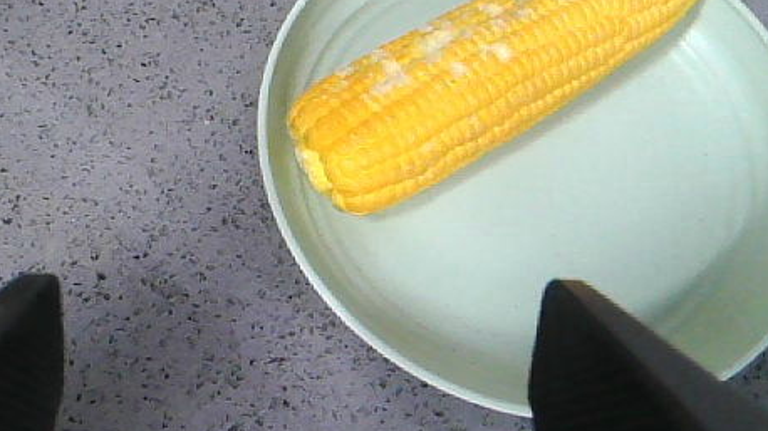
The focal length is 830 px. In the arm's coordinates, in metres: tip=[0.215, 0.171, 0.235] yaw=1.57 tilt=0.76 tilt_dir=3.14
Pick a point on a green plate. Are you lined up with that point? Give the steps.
Green plate: at (639, 257)
Where the gripper would land if lowered vertically: (295, 411)
Offset right in the image ≈ 0.118 m
Offset up in the image ≈ 0.051 m
Image right, in the arm's axes = (cos(yaw), sin(yaw)) = (cos(1.57), sin(1.57)) = (0.001, 1.000)
Image up, in the arm's axes = (-sin(yaw), cos(yaw)) = (-1.000, 0.001)
Move = offset right × image right + offset up × image up = 0.118 × (0.001, 1.000) + 0.051 × (-1.000, 0.001) = (-0.051, 0.118) m
New position = tip + move = (0.215, 0.171) + (-0.051, 0.118) = (0.164, 0.289) m
Length of the move = √((-0.051)² + 0.118²) = 0.129 m
Lined up (within 0.02 m)? 0.129 ≥ 0.02, so no
